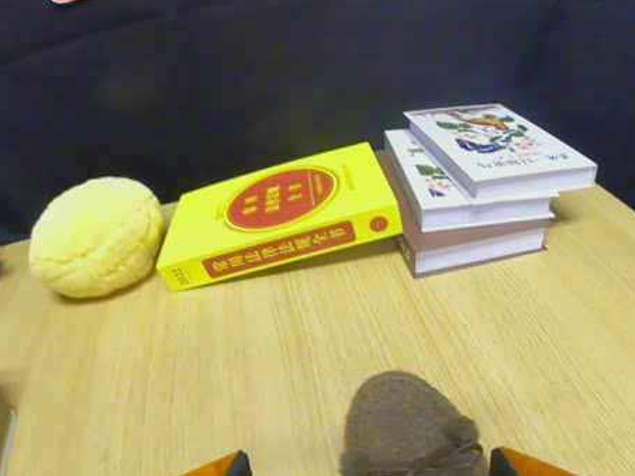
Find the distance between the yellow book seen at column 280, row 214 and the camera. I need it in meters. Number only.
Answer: 0.508
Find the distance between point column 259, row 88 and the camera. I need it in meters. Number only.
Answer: 0.687
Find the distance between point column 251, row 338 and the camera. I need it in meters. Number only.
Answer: 0.428
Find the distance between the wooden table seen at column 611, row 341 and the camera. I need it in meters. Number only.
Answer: 0.345
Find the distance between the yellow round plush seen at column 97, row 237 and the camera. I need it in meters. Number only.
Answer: 0.466
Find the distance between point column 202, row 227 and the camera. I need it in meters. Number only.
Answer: 0.531
